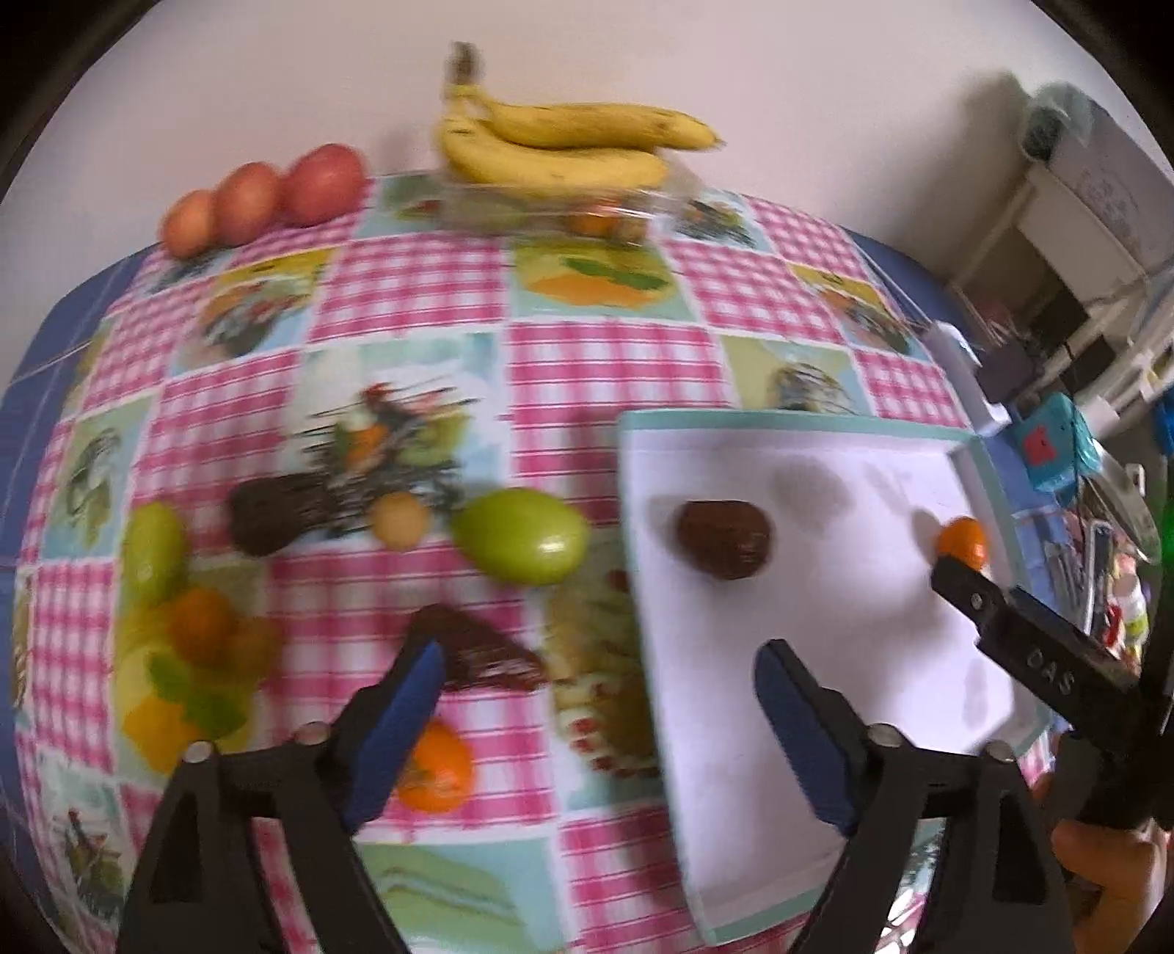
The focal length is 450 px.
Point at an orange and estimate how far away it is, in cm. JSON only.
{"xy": [438, 773], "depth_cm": 12.8}
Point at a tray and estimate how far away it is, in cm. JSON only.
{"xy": [858, 494], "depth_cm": 23.8}
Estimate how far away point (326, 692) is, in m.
0.155
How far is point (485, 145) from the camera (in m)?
0.209
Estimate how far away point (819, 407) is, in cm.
25.8
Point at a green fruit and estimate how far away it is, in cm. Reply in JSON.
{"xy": [519, 534], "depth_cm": 16.4}
